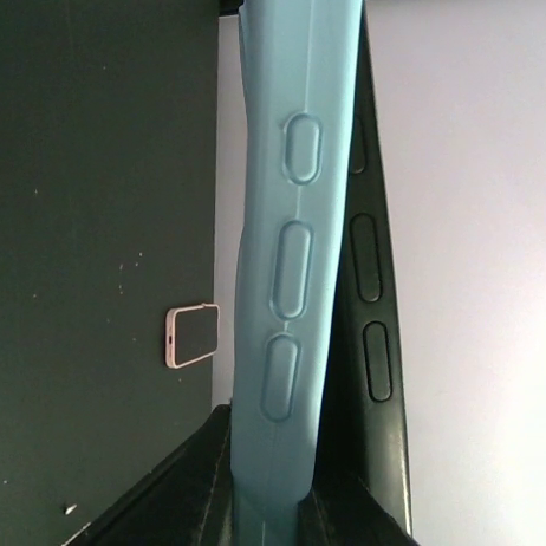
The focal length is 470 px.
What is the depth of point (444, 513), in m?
0.714
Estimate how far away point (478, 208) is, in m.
0.683
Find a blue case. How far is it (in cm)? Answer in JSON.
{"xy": [298, 23], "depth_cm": 4.7}
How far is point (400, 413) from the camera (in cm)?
6.6
